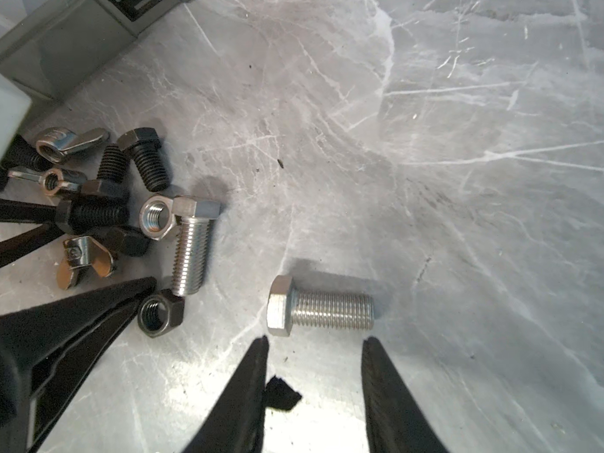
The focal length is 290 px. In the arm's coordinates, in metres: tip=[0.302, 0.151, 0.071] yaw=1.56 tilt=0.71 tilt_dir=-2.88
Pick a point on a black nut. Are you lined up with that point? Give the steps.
Black nut: pixel (160, 316)
Going straight down, the gripper lands at: (332, 322)
Gap right in the picture ~ -0.100 m
Gap up in the picture ~ -0.003 m
Picture right, in the arm's axes = (cos(yaw), sin(yaw)) = (cos(1.56), sin(1.56)) = (0.011, 1.000)
Picture up, in the arm's axes = (-sin(yaw), cos(yaw)) = (-1.000, 0.011)
Move = gap right * picture right + gap up * picture up = -0.100 * (0.011, 1.000) + (-0.003) * (-1.000, 0.011) = (0.002, -0.100) m
Goal = tip + move = (0.302, 0.151) + (0.002, -0.100) = (0.304, 0.051) m
Distance to move = sqrt(0.002**2 + (-0.100)**2) = 0.100 m
Lined up (within 0.02 m)? 0.100 >= 0.02, so no
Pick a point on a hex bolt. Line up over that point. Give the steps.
Hex bolt: pixel (140, 143)
Going straight down, the gripper lands at: (332, 322)
Gap right in the picture ~ -0.113 m
Gap up in the picture ~ 0.089 m
Picture right, in the arm's axes = (cos(yaw), sin(yaw)) = (cos(1.56), sin(1.56)) = (0.011, 1.000)
Picture up, in the arm's axes = (-sin(yaw), cos(yaw)) = (-1.000, 0.011)
Move = gap right * picture right + gap up * picture up = -0.113 * (0.011, 1.000) + 0.089 * (-1.000, 0.011) = (-0.090, -0.112) m
Goal = tip + move = (0.302, 0.151) + (-0.090, -0.112) = (0.212, 0.039) m
Distance to move = sqrt((-0.090)**2 + (-0.112)**2) = 0.144 m
Lined up before the move (within 0.02 m)? 0.144 >= 0.02, so no
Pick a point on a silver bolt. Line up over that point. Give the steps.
Silver bolt: pixel (294, 307)
Going straight down, the gripper lands at: (332, 322)
Gap right in the picture ~ -0.018 m
Gap up in the picture ~ 0.006 m
Picture right, in the arm's axes = (cos(yaw), sin(yaw)) = (cos(1.56), sin(1.56)) = (0.011, 1.000)
Picture up, in the arm's axes = (-sin(yaw), cos(yaw)) = (-1.000, 0.011)
Move = gap right * picture right + gap up * picture up = -0.018 * (0.011, 1.000) + 0.006 * (-1.000, 0.011) = (-0.006, -0.018) m
Goal = tip + move = (0.302, 0.151) + (-0.006, -0.018) = (0.296, 0.133) m
Distance to move = sqrt((-0.006)**2 + (-0.018)**2) = 0.019 m
Lined up before the move (within 0.02 m)? 0.019 < 0.02, so yes
